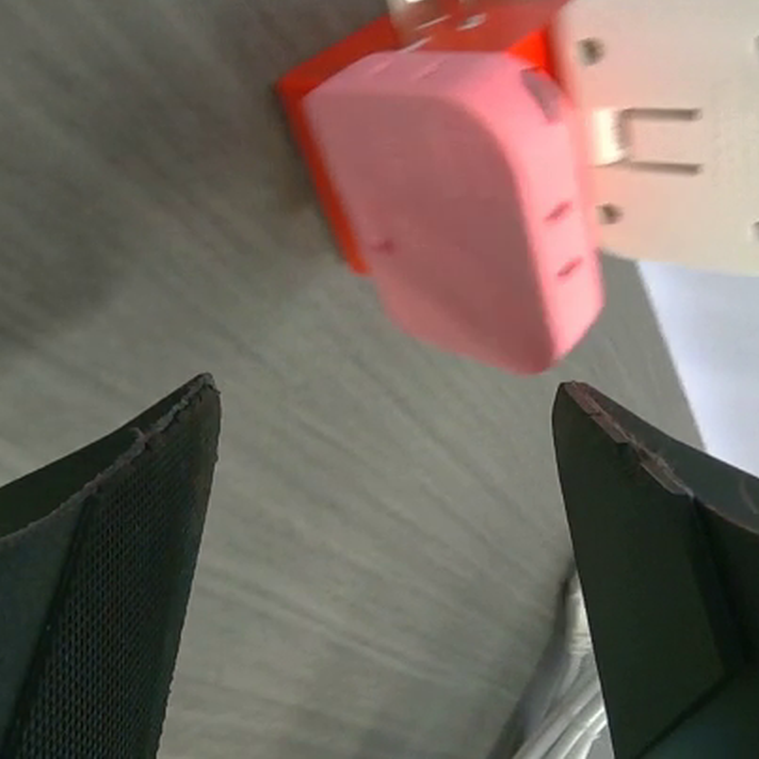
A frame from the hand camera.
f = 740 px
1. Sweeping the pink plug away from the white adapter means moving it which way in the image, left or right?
Left
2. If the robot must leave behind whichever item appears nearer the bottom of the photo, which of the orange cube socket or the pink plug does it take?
The orange cube socket
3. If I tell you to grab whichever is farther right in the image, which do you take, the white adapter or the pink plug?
The white adapter
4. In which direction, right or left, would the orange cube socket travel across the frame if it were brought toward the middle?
Left
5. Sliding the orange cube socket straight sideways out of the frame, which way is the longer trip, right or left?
Left
